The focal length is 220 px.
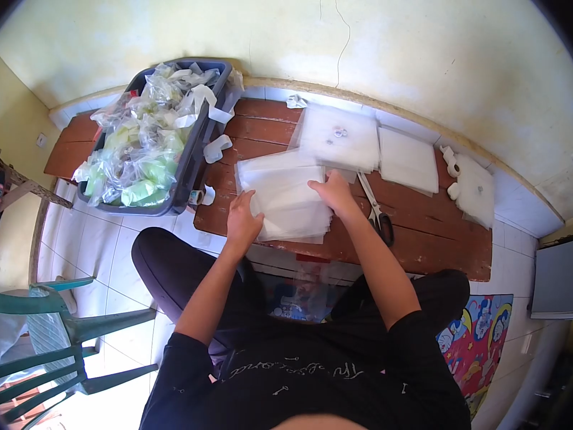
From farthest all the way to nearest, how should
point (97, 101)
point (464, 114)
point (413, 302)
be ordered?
point (97, 101) → point (464, 114) → point (413, 302)

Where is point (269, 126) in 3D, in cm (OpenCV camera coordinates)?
(-4.8, -25.7, 59.7)

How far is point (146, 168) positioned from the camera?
0.39 m

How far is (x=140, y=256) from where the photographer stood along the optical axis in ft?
1.33

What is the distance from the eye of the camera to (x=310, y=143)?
575 millimetres

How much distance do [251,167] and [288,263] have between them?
1.269ft

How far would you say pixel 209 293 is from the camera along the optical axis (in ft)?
1.20

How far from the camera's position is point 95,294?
0.71 m

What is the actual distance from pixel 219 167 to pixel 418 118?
25.24 inches

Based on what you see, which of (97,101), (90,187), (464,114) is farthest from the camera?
(97,101)

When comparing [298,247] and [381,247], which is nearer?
[381,247]

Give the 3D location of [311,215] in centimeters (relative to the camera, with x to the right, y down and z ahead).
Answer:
(5.9, 0.1, 52.7)

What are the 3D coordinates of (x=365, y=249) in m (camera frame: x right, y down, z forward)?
(0.143, 0.060, 0.373)

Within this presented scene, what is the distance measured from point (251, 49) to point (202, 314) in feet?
2.21

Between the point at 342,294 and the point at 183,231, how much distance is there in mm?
666

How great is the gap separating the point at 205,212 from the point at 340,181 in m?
0.33

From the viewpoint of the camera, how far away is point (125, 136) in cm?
41.6

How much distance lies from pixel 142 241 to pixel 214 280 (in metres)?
0.20

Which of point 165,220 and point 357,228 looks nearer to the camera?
point 357,228

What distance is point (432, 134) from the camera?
58.1cm

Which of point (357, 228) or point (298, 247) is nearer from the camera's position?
point (357, 228)

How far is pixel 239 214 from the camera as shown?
1.489 feet

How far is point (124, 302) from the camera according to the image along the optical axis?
0.73 metres
